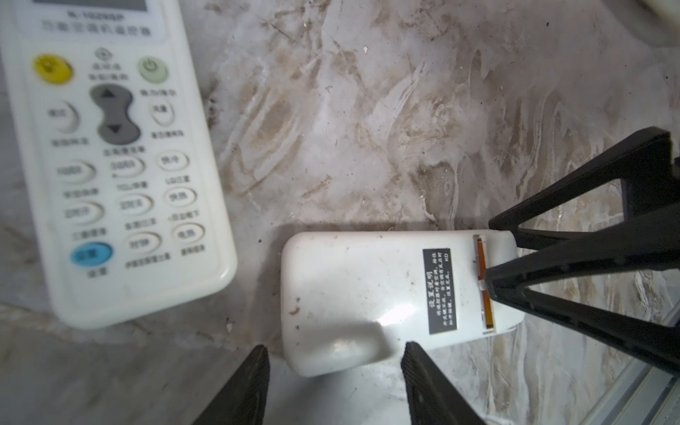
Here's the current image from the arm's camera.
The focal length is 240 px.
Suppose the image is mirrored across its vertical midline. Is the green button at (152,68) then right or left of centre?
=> Right
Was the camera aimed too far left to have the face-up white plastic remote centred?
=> No
